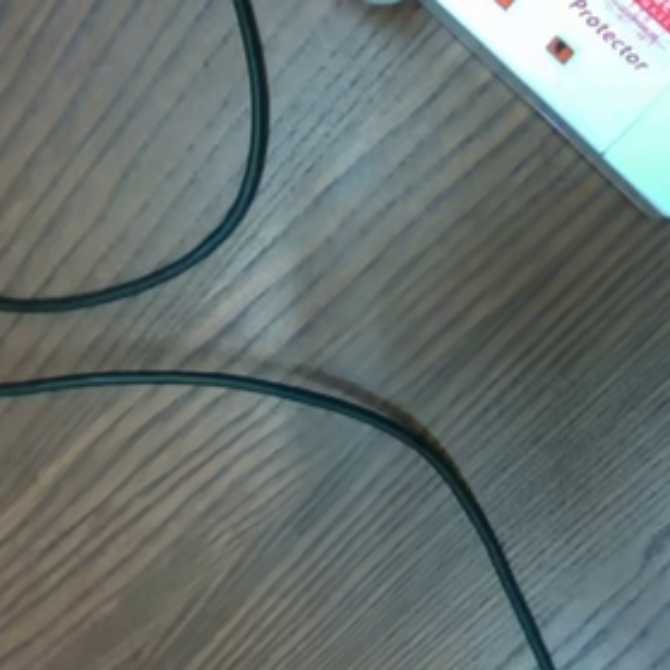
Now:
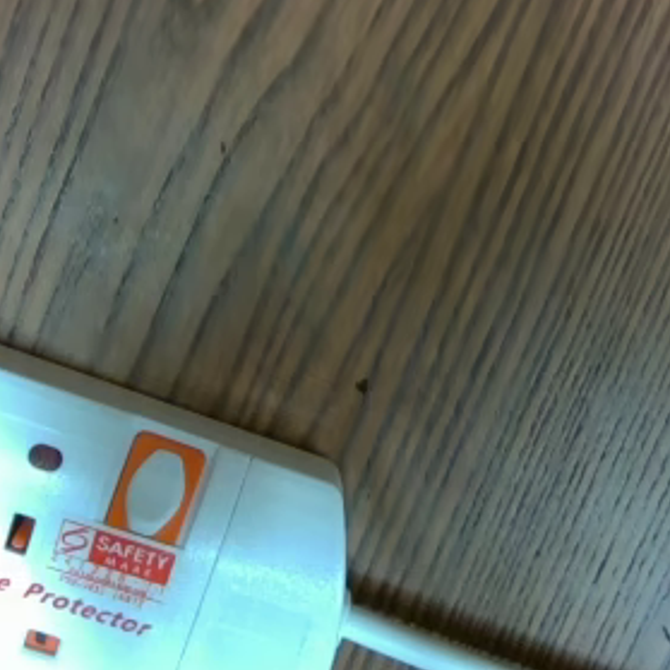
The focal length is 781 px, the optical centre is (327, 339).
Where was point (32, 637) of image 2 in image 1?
[554, 43]
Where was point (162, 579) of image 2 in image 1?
out of view
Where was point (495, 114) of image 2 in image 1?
out of view
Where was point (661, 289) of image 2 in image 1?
out of view
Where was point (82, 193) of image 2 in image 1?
out of view
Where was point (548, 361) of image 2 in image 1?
out of view
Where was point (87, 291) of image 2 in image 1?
out of view
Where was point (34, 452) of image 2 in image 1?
out of view
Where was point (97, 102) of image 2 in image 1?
out of view
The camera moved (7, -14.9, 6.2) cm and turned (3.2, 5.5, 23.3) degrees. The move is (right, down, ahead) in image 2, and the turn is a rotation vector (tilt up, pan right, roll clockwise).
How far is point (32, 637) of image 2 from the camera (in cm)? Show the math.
In image 1: (554, 43)
Lens distortion: small
Corrected for the turn = (554, 43) rotated by (-3.2, -5.5, -23.3) degrees = (352, 47)
Disparity in y = 47 - 637 = -590 px
Pixels from centre = 47 - 339 = -292 px
Depth = (focal length * move down - pixels from centre * move ahead) / disparity = (781 * (-14.9) - (-292) * 6.2) / (-590) = (-11636.9 - (-1810.4)) / (-590) = -9826.5 / (-590) = 16.7 cm
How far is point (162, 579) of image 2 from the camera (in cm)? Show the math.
In image 1: out of view, so can't triangulate
Estimated depth ~ 16.2 cm
